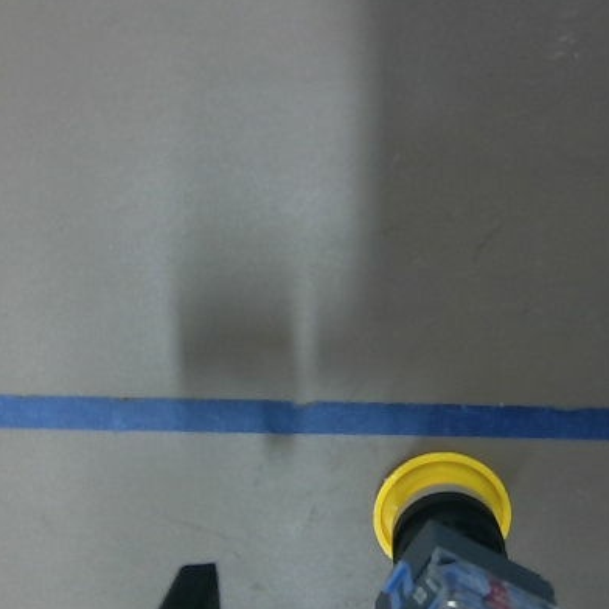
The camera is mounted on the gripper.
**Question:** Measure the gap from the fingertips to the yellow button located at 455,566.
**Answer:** 1.2 centimeters

